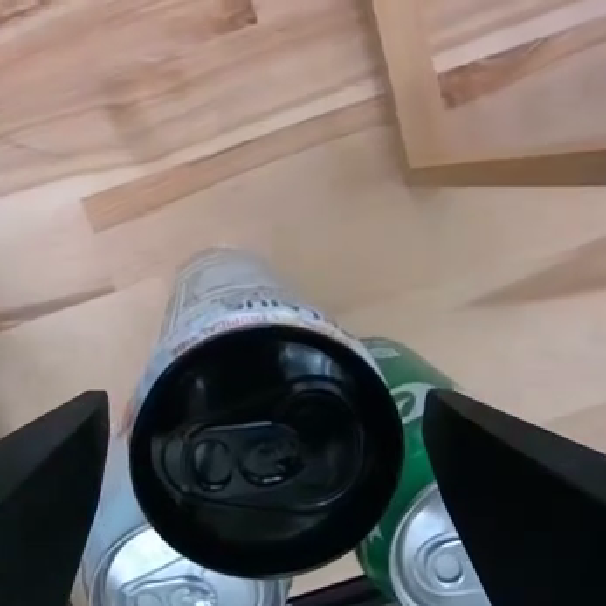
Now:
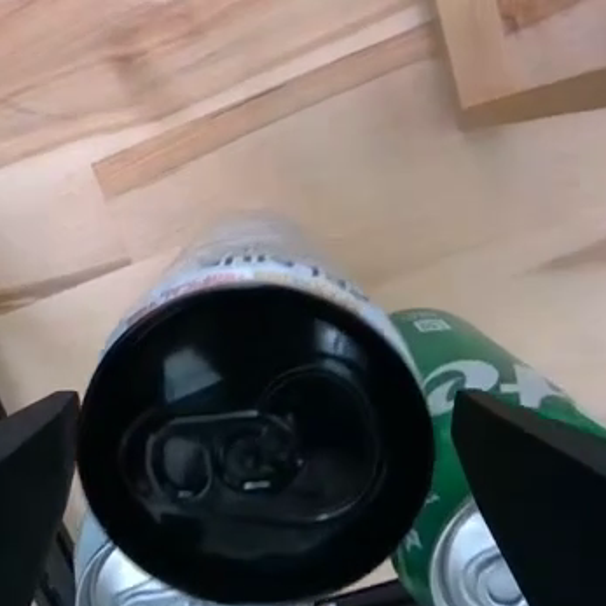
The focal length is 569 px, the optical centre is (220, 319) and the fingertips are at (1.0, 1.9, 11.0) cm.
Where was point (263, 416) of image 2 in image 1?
[276, 425]
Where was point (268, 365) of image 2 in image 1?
[280, 386]
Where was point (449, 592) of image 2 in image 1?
[404, 574]
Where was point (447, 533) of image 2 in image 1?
[404, 523]
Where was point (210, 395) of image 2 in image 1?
[234, 409]
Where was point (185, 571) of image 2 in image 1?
[211, 549]
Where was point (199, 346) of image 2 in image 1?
[227, 372]
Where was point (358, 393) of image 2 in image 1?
[347, 407]
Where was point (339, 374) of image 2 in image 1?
[335, 393]
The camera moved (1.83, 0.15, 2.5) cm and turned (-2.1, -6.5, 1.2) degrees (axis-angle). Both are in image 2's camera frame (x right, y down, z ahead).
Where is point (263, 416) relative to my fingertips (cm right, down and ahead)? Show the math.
In image 1: (276, 425)
Lens distortion: small
Without the rotation = (276, 425) rotated by (2.1, 6.5, -1.2) degrees = (344, 403)
Disparity in x = 344 - 263 = 81 px
Pixels from centre = 344 - 220 = 124 px
Depth = (focal length · move right - pixels from centre · move ahead) / disparity = (569 · 1.83 - 124 · 2.5) / 81 = (1041.27 - 310) / 81 = 731.27 / 81 = 9.0 cm
Right of the camera = (x - centre x) · depth / focal length = (263 - 220) · 9.0 / 569 = 0.7 cm
Down from the camera = (y - centre y) · depth / focal length = (416 - 319) · 9.0 / 569 = 1.5 cm
From the fingertips = (right, down, depth) - fingertips = (0.7, 1.5, 9.0) - (1.0, 1.9, 11.0) = (-0.3, -0.4, -2.0) cm
Between the fingers? maybe
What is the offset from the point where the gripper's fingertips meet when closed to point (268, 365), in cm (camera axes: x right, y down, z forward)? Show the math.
In image 1: (280, 386)
Lens distortion: small
Without the rotation = (280, 386) rotated by (2.1, 6.5, -1.2) degrees = (347, 364)
Disparity in x = 347 - 268 = 79 px
Pixels from centre = 347 - 220 = 127 px
Depth = (focal length · move right - pixels from centre · move ahead) / disparity = (569 · 1.83 - 127 · 2.5) / 79 = (1041.27 - 317.5) / 79 = 723.77 / 79 = 9.2 cm
Right of the camera = (x - centre x) · depth / focal length = (268 - 220) · 9.2 / 569 = 0.8 cm
Down from the camera = (y - centre y) · depth / focal length = (365 - 319) · 9.2 / 569 = 0.7 cm
From the fingertips = (right, down, depth) - fingertips = (0.8, 0.7, 9.2) - (1.0, 1.9, 11.0) = (-0.2, -1.2, -1.8) cm
Between the fingers? maybe
